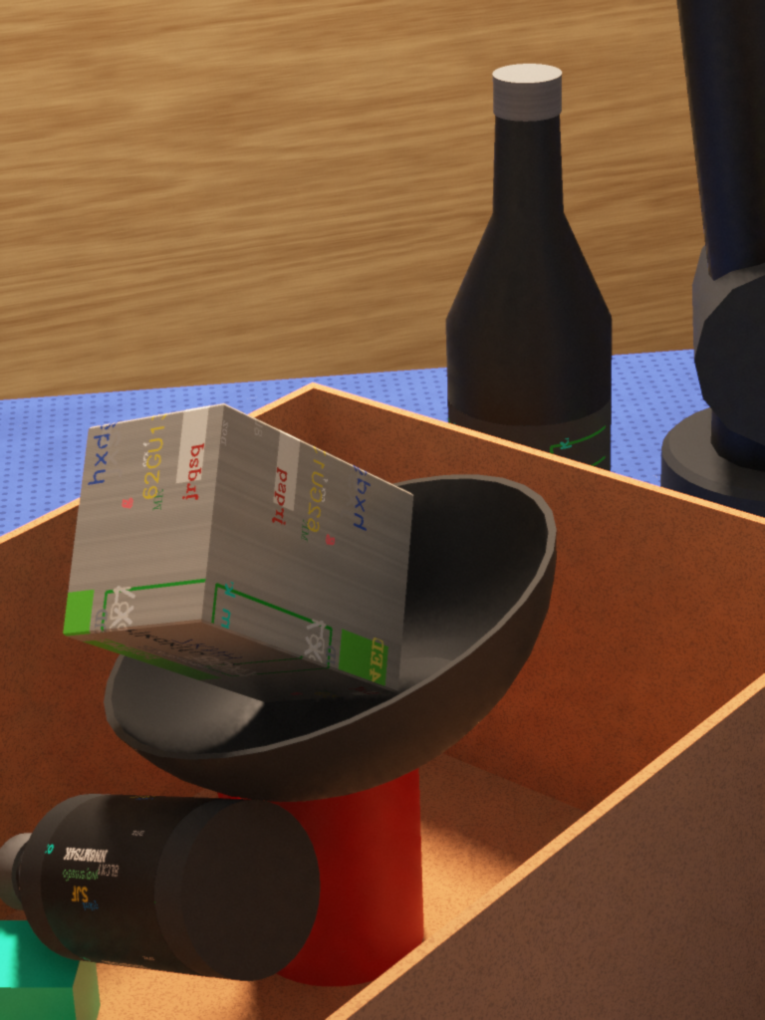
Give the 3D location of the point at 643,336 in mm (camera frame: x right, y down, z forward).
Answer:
(418, -278, 3648)

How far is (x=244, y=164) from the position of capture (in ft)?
10.804

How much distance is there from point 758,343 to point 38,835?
0.514 meters

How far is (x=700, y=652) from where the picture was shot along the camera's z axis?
932 millimetres

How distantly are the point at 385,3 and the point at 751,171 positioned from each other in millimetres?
2181

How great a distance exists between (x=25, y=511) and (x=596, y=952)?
65.0 cm

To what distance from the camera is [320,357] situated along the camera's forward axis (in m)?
3.463

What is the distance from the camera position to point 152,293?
3.326 metres

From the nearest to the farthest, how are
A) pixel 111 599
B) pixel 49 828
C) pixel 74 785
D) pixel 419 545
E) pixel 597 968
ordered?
pixel 597 968 < pixel 111 599 < pixel 49 828 < pixel 419 545 < pixel 74 785

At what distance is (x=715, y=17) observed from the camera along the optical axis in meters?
1.137

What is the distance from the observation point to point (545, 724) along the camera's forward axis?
3.300 feet

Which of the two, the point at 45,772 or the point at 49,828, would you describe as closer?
the point at 49,828

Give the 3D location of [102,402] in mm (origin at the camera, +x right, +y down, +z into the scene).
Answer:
(-177, -68, 1442)

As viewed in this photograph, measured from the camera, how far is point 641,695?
96.2 cm

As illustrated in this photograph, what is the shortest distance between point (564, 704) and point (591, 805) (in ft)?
0.160

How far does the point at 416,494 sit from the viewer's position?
896 millimetres

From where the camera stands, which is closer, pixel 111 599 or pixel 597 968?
pixel 597 968
